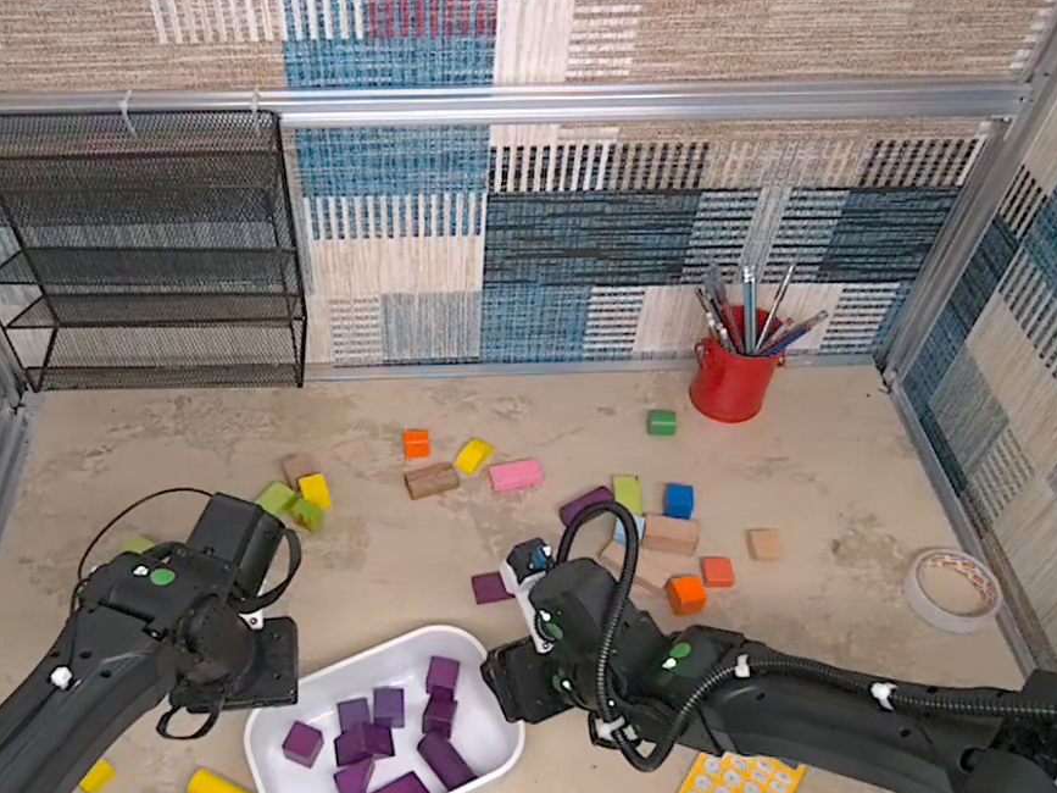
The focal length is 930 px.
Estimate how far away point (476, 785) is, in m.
0.826
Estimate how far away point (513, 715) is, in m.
0.808
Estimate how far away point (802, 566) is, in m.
1.038
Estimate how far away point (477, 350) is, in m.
1.252
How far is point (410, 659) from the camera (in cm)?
93.8
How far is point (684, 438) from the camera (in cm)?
117.1
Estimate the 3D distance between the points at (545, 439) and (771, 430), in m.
0.283
